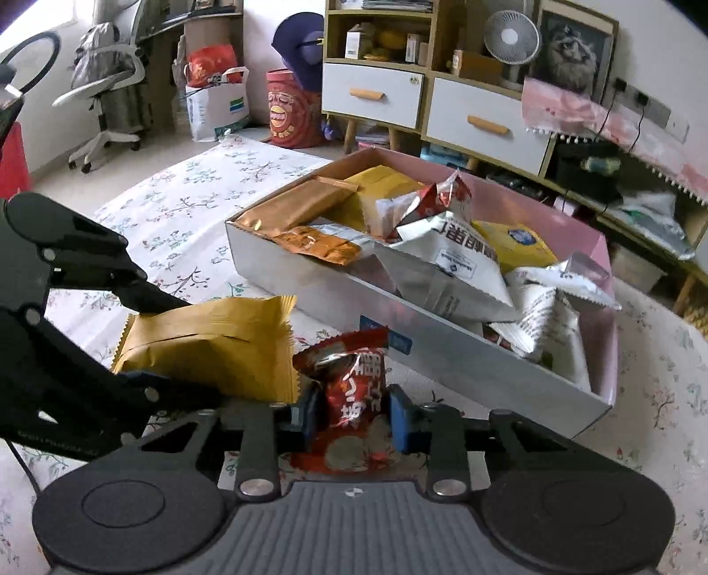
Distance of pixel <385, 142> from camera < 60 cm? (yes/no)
no
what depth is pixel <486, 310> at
roughly 15.0 cm
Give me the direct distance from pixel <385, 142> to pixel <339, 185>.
roughly 92.0 cm
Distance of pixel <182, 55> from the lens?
roughly 109.7 cm
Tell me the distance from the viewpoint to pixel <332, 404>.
roughly 12.0 cm
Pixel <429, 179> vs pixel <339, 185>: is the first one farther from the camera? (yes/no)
yes
